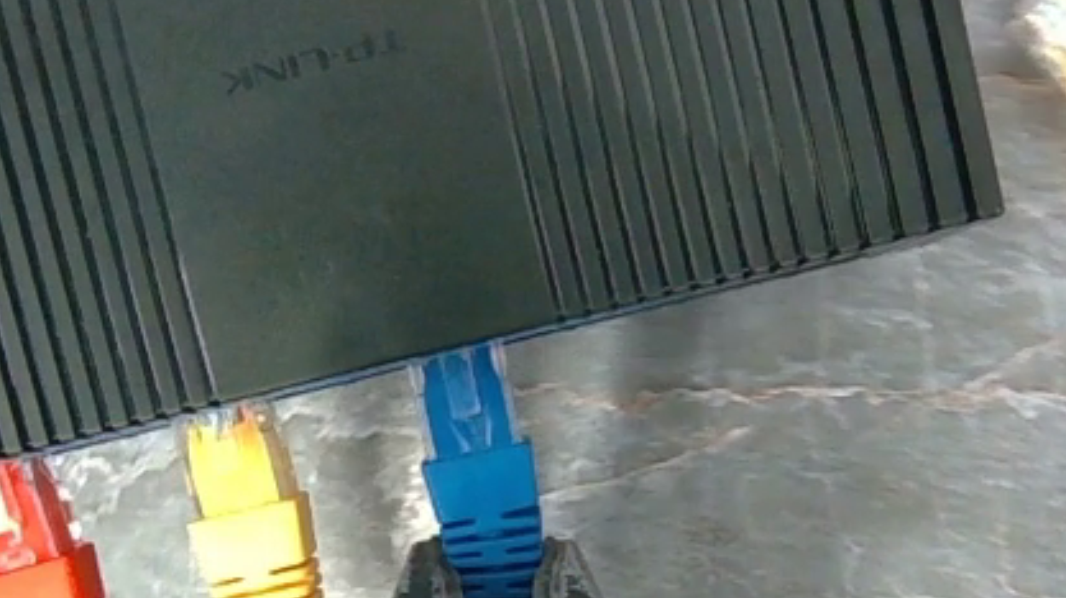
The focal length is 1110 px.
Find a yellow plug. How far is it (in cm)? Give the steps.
Position in the image: (249, 535)
Opposite edges: (205, 578), (316, 550)
Size in the image = sqrt((316 - 205)^2 + (578 - 550)^2) = 114 px
Real size ≈ 1.3 cm
Depth = focal length * real size / size in the image = 1110 * 1.3 / 114 = 12.7 cm
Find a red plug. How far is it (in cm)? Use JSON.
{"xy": [39, 573], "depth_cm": 13.0}
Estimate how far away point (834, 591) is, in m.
0.171
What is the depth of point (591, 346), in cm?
18.0
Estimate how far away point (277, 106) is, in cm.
11.6
